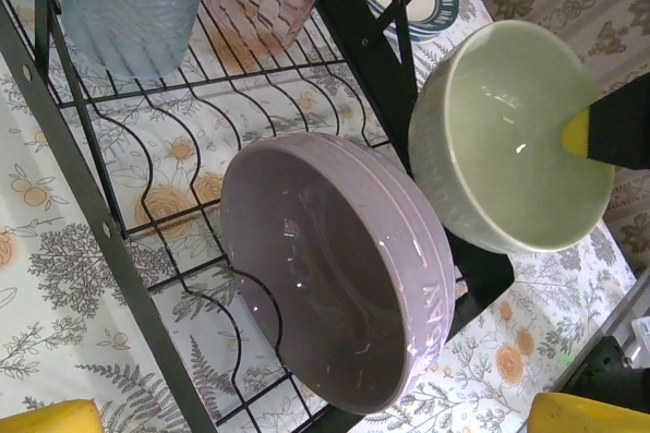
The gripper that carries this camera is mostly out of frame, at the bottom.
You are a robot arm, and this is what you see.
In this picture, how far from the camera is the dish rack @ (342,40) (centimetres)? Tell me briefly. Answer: Somewhere near 40.6 cm.
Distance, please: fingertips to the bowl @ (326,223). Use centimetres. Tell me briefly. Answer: Roughly 17.2 cm.
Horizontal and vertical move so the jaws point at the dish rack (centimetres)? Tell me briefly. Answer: You'd go 3.3 cm right and 8.6 cm up.
